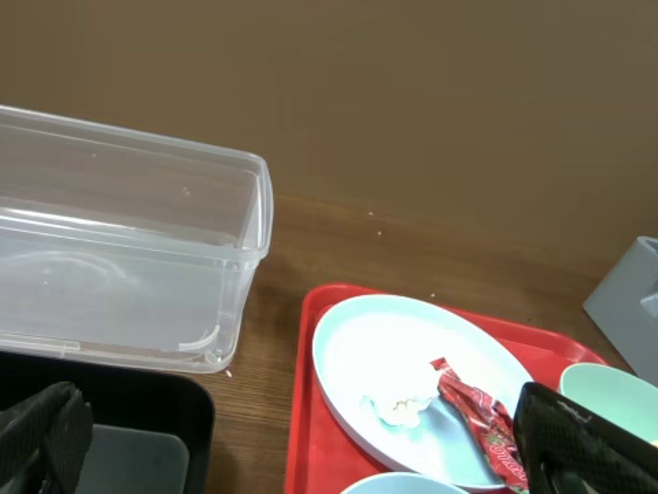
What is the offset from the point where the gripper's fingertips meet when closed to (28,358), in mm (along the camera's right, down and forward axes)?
(-158, 27, 137)

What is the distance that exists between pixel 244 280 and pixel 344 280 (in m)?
0.188

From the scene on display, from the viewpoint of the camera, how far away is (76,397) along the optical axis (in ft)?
0.286

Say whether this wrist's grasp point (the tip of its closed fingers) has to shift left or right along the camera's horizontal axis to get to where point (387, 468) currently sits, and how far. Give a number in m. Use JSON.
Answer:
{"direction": "right", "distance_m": 0.043}

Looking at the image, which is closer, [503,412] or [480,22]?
[503,412]

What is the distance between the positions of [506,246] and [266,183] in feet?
1.395

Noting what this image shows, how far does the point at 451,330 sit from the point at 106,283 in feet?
0.940

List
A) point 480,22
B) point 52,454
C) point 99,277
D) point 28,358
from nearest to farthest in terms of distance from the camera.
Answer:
point 52,454, point 28,358, point 99,277, point 480,22

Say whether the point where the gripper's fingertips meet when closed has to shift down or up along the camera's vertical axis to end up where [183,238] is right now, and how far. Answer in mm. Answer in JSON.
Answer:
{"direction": "up", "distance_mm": 43}

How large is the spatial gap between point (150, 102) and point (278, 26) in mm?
184

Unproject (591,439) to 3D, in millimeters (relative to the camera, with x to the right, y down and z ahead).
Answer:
(42, 31, 72)

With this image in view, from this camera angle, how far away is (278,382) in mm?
323

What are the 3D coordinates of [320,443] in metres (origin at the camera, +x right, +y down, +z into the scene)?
(-0.006, 0.126, 0.285)

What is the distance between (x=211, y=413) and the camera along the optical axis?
0.235 meters

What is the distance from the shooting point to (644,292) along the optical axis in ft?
1.531

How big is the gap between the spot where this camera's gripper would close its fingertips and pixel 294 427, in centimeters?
20.3

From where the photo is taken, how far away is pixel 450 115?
57.7 cm

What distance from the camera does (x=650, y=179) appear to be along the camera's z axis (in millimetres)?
637

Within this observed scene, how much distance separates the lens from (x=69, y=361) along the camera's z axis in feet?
0.776

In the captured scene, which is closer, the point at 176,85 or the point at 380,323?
the point at 380,323

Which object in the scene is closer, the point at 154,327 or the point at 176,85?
the point at 154,327

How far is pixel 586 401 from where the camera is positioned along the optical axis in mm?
355

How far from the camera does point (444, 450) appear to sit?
0.305 metres

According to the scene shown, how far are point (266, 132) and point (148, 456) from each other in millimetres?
423

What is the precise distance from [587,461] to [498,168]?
591 mm

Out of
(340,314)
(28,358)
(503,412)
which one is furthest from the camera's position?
(340,314)

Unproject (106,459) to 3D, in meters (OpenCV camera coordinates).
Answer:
(-0.124, 0.118, 0.238)
